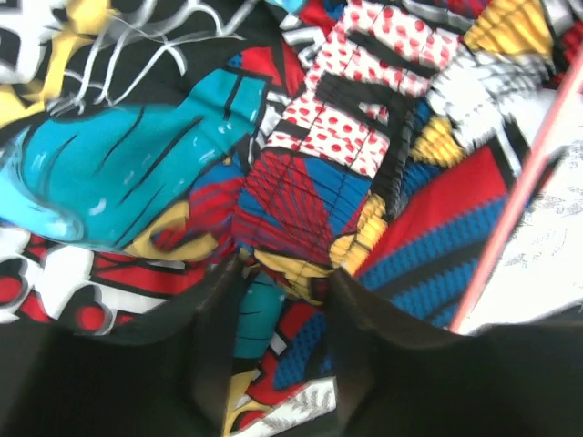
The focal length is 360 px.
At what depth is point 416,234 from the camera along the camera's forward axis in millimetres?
153

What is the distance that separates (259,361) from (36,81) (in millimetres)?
144

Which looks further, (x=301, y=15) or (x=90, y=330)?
(x=90, y=330)

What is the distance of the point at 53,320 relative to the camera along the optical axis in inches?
5.78

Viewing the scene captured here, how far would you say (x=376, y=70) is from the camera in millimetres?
123

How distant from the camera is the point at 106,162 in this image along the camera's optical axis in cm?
11.4

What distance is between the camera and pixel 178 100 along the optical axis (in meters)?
0.121

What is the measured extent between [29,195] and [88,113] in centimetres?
3.3

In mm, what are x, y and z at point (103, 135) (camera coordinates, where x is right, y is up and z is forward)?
(-58, 28, 114)

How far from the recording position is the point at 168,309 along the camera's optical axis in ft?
0.292

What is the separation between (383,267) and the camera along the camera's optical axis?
0.158 m

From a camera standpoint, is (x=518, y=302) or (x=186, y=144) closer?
(x=186, y=144)

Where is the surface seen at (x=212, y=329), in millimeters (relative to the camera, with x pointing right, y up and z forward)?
(-18, -27, 90)

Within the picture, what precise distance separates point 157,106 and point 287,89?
4.5 centimetres

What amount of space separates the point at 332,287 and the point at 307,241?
0.074ft

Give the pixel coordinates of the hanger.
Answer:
(519, 200)

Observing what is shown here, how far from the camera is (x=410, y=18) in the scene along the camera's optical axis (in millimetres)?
122

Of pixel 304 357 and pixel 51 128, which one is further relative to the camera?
pixel 304 357
